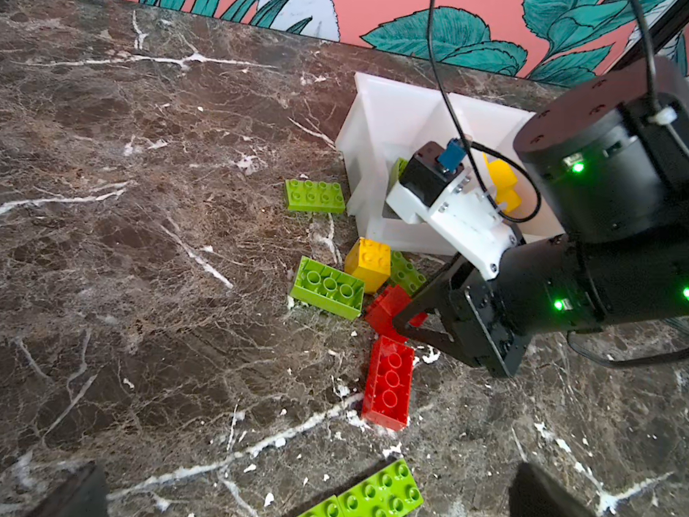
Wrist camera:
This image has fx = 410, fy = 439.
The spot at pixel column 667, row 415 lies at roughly 48.4 cm from the camera.
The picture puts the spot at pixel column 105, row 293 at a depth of 31.2 cm.
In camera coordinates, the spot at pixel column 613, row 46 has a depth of 82.6 cm.
